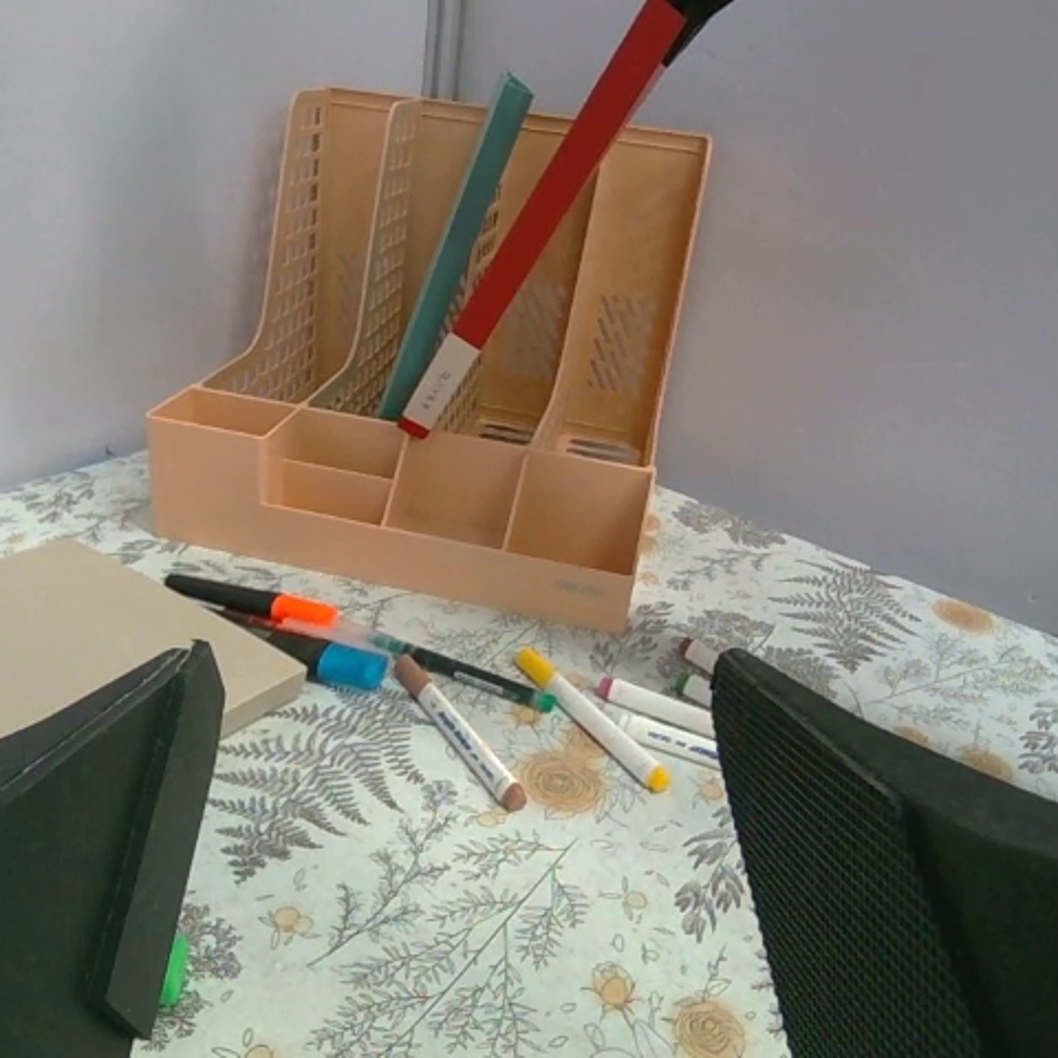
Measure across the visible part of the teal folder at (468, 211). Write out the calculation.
Actual size: about 22.7 cm
Edges: (390, 420), (518, 80)
Size in the image = sqrt((518 - 390)^2 + (420 - 80)^2) = 363 px
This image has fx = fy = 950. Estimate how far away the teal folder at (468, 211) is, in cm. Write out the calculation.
Depth = focal length * actual size / size in the image = 950 * 22.7 / 363 = 59.4 cm
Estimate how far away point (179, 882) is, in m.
0.128
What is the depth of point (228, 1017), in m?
0.344
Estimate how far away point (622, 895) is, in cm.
41.5
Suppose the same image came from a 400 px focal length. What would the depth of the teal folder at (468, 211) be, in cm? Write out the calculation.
Depth = focal length * actual size / size in the image = 400 * 22.7 / 363 = 25.0 cm
